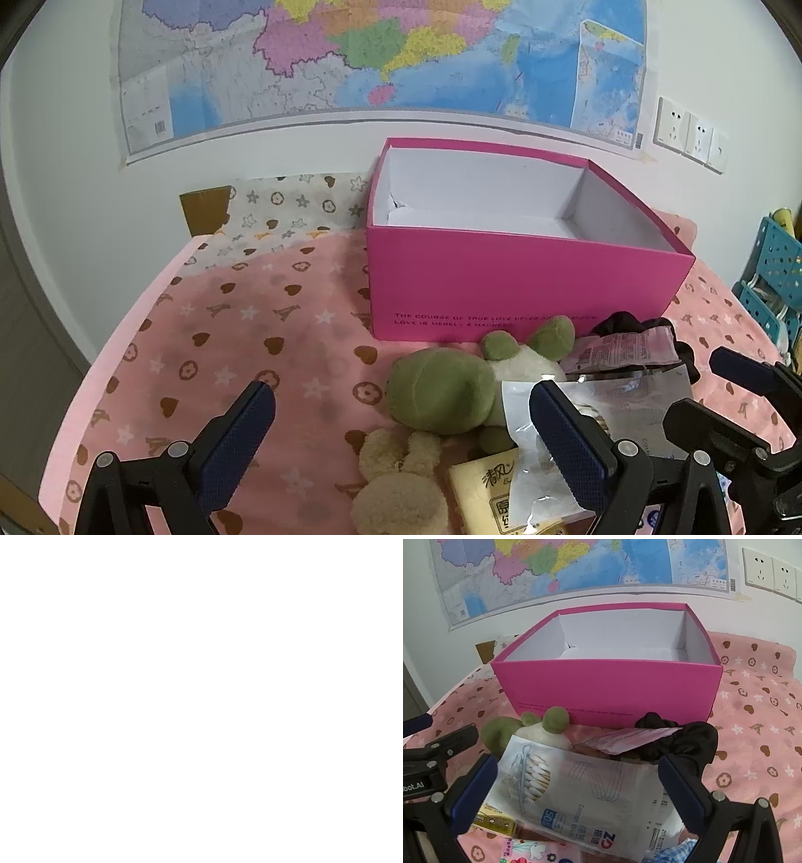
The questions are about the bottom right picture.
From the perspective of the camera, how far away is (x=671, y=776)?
95 millimetres

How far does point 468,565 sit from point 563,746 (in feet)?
2.038

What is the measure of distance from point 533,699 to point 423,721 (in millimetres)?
159

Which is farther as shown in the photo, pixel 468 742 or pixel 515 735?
pixel 515 735

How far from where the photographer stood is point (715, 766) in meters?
0.187

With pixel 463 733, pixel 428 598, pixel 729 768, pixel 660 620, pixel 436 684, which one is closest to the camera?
pixel 463 733

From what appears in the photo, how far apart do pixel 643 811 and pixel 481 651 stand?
2.176 ft

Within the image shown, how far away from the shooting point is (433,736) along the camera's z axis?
268mm

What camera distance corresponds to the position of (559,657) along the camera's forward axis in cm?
43.3

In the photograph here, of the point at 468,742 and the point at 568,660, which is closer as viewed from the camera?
the point at 468,742

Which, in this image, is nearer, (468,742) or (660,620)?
(468,742)

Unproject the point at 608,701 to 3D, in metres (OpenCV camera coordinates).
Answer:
(0.007, 0.000, 0.225)

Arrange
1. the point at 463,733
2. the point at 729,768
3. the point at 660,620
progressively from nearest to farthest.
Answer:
the point at 463,733, the point at 729,768, the point at 660,620

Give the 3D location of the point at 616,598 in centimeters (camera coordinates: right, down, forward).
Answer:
(3.8, -22.8, 38.5)

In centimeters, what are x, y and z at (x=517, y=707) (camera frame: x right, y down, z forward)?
(-13.5, 1.0, 28.6)

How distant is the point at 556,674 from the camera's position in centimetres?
21.6

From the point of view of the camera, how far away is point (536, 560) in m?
0.353

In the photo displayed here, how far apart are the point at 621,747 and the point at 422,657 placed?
124.0cm

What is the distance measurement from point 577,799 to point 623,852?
0.060m

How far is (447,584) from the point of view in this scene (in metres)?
0.419

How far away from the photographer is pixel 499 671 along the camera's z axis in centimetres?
24.0

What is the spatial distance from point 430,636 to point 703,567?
1086 millimetres

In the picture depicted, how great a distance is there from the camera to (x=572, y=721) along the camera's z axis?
0.883 ft
